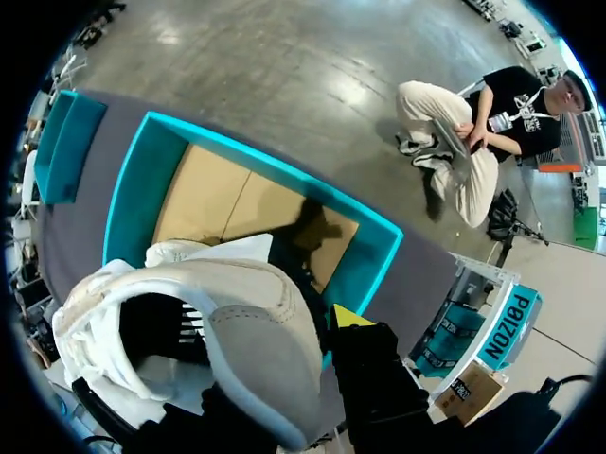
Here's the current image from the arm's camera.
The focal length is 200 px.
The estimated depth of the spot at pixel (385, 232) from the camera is 0.251 metres.
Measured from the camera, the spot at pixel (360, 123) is 1.110 metres away.
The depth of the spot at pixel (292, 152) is 1.083 metres.
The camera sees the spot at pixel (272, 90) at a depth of 1.000 metres.
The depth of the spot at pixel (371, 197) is 1.178 metres.
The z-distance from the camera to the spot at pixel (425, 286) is 0.408 metres.
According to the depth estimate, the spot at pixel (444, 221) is 1.281 metres from the camera.
